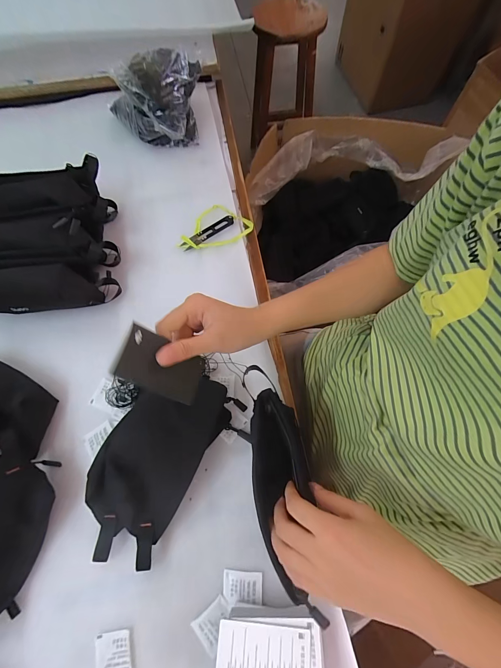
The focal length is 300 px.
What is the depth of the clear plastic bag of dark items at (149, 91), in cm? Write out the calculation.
Edges: (161, 48), (161, 147)
True size ≈ 18.7 cm
Size in the image = 147 − 48 = 99 px
Distance = focal length × true size ÷ size in the image = 300 × 18.7 ÷ 99 = 56.7 cm
